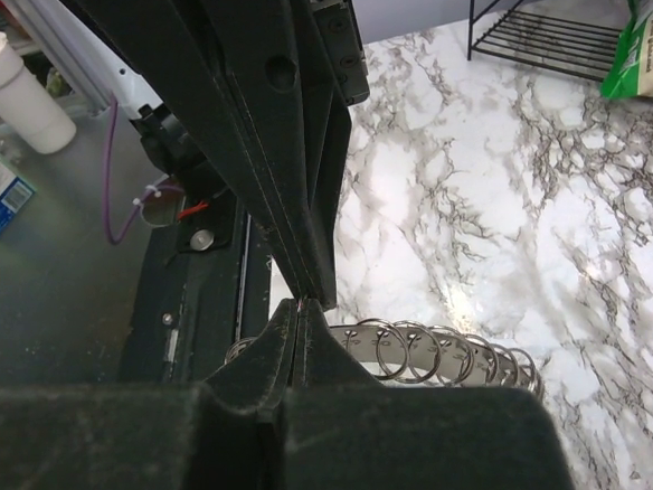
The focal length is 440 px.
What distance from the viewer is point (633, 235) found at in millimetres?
401

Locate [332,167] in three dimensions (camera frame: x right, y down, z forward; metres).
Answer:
(0.002, -0.030, 0.172)

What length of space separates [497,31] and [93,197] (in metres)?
0.619

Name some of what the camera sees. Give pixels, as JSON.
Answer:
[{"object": "keyring", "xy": [438, 352]}]

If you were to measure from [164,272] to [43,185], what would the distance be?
329 mm

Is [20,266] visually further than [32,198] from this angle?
No

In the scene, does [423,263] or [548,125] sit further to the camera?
[548,125]

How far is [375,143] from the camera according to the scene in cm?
55.1

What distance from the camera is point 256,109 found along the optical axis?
122 millimetres

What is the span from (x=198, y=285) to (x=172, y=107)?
38.6cm

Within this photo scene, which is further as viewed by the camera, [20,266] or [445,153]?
[20,266]

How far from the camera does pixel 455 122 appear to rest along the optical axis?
1.768 ft

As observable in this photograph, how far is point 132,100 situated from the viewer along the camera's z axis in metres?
0.429

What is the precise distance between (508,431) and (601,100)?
23.11 inches

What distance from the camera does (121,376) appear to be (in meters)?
0.441

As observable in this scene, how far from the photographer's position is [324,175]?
0.169 metres

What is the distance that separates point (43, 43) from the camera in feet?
2.198

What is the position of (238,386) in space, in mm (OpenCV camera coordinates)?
(-15, 25, 76)
